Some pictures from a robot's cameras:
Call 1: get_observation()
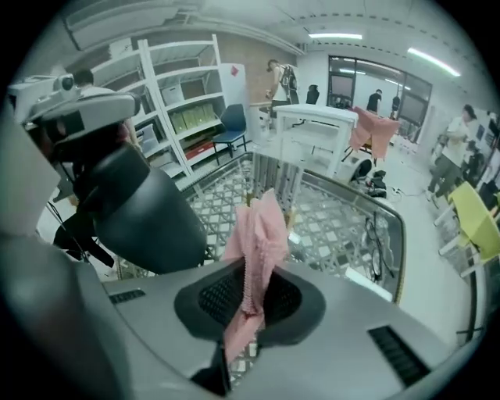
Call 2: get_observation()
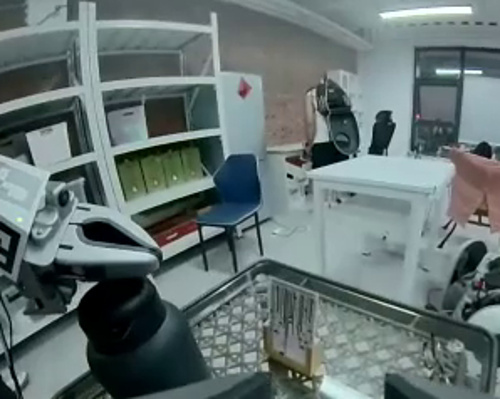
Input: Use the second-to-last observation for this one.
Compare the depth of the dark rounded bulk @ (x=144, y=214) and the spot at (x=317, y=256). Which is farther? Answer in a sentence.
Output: That's the spot at (x=317, y=256).
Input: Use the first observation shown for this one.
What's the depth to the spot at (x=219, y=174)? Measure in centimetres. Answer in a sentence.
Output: That's 41.2 cm.
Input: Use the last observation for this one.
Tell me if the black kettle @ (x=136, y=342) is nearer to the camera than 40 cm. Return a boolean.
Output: true
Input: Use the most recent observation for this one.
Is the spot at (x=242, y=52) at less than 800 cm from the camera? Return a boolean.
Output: true
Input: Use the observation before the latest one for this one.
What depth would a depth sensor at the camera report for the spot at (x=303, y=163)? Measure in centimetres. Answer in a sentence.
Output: It's about 160.5 cm away.
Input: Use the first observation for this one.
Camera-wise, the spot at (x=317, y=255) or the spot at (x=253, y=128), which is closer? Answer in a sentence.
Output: Pretty sure it's the spot at (x=317, y=255).
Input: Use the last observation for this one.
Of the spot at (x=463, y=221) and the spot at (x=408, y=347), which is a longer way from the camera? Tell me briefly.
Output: The spot at (x=463, y=221), by depth.
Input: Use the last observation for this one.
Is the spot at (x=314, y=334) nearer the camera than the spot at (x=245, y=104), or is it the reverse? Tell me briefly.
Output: The spot at (x=314, y=334), it seems.
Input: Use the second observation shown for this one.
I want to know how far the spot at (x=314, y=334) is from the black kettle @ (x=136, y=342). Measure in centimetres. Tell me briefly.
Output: Roughly 23.6 cm.
